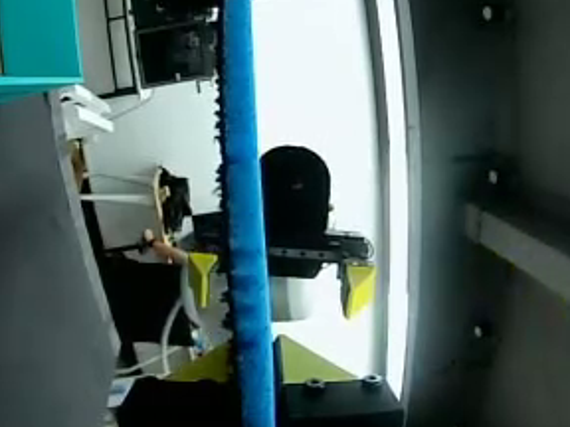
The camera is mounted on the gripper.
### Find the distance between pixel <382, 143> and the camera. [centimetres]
336.1 centimetres.

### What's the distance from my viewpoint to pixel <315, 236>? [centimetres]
34.7 centimetres.

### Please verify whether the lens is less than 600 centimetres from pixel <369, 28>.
Yes.

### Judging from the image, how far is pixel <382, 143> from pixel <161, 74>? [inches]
73.1 inches.

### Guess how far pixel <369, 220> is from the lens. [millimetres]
3572 millimetres.

